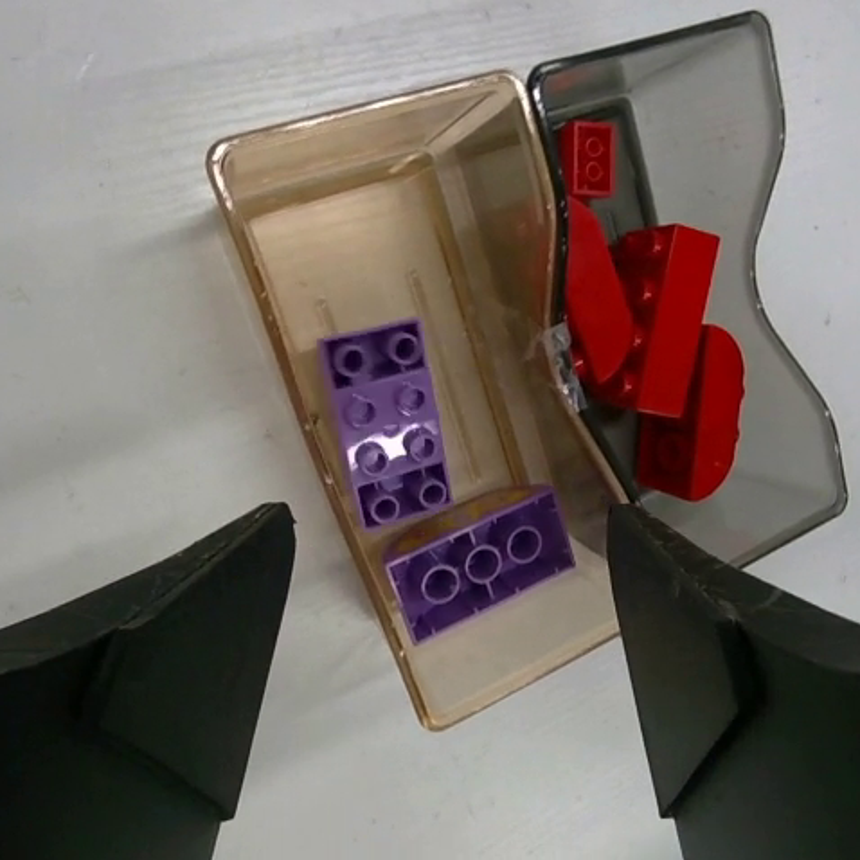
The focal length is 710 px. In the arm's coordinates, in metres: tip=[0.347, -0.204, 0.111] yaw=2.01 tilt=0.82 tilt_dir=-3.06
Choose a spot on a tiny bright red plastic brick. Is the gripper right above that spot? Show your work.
Tiny bright red plastic brick: at (585, 139)
Spot straight below the gripper: (376, 470)
Gap right in the image ≈ 0.079 m
Gap up in the image ≈ 0.107 m
Image right, in the arm's axes = (cos(yaw), sin(yaw)) = (cos(2.01), sin(2.01)) = (-0.425, 0.905)
Image up, in the arm's axes = (-sin(yaw), cos(yaw)) = (-0.905, -0.425)
Move = gap right × image right + gap up × image up = 0.079 × (-0.425, 0.905) + 0.107 × (-0.905, -0.425) = (-0.130, 0.026) m
New position = tip + move = (0.347, -0.204) + (-0.130, 0.026) = (0.217, -0.178) m
Distance to move = √((-0.130)² + 0.026²) = 0.133 m
Lined up (within 0.02 m)? 0.133 ≥ 0.02, so no
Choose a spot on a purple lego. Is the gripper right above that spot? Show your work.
Purple lego: at (378, 376)
Spot straight below the gripper: (376, 470)
Gap right in the image ≈ 0.002 m
Gap up in the image ≈ 0.028 m
Image right, in the arm's axes = (cos(yaw), sin(yaw)) = (cos(2.01), sin(2.01)) = (-0.425, 0.905)
Image up, in the arm's axes = (-sin(yaw), cos(yaw)) = (-0.905, -0.425)
Move = gap right × image right + gap up × image up = 0.002 × (-0.425, 0.905) + 0.028 × (-0.905, -0.425) = (-0.026, -0.010) m
New position = tip + move = (0.347, -0.204) + (-0.026, -0.010) = (0.321, -0.214) m
Distance to move = √((-0.026)² + (-0.010)²) = 0.028 m
Lined up (within 0.02 m)? 0.028 ≥ 0.02, so no
